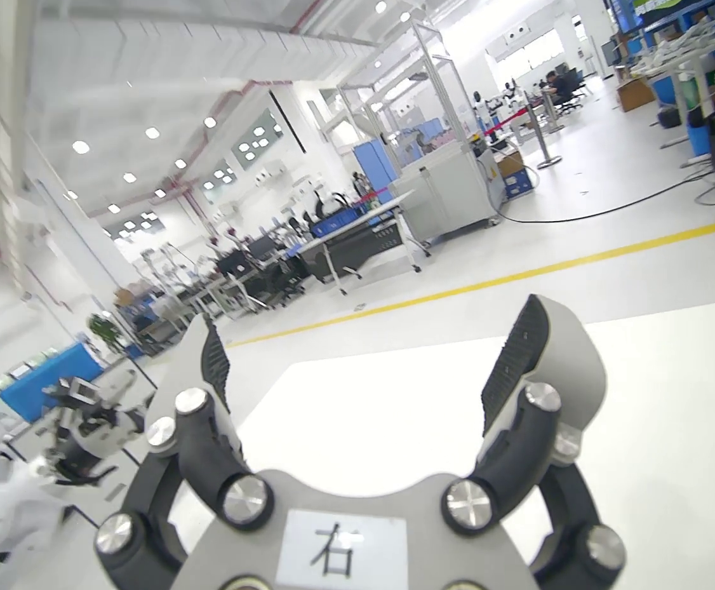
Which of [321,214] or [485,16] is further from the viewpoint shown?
[485,16]

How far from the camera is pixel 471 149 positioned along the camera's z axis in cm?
291.6

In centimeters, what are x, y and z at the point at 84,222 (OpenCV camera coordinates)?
(-422.9, -114.2, 434.2)

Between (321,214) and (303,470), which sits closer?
(303,470)

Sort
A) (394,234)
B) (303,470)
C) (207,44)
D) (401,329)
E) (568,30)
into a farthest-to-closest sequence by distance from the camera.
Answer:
(568,30) → (207,44) → (394,234) → (401,329) → (303,470)

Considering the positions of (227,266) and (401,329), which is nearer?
(401,329)

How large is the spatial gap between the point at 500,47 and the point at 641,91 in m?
2.41

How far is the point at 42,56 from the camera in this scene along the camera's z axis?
2388mm

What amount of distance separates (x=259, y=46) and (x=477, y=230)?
4.02 meters

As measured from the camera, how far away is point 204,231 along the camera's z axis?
6.12 meters

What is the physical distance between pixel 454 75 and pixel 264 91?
13.161 ft

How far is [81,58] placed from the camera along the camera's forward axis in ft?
8.89

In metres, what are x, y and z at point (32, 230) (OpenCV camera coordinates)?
(-5.414, -1.092, 4.486)

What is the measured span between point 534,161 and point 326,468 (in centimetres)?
505.7

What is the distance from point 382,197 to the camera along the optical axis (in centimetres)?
364.2

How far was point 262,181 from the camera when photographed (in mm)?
6109

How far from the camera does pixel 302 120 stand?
601.4 centimetres

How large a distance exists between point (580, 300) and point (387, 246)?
6.695 feet

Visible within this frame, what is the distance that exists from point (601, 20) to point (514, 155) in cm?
411.4

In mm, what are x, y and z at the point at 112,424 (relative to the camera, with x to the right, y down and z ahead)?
(-337, 178, 388)

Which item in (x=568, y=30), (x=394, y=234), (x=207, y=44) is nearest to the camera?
(x=394, y=234)

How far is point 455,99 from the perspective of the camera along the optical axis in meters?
3.03

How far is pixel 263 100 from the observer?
571.9cm
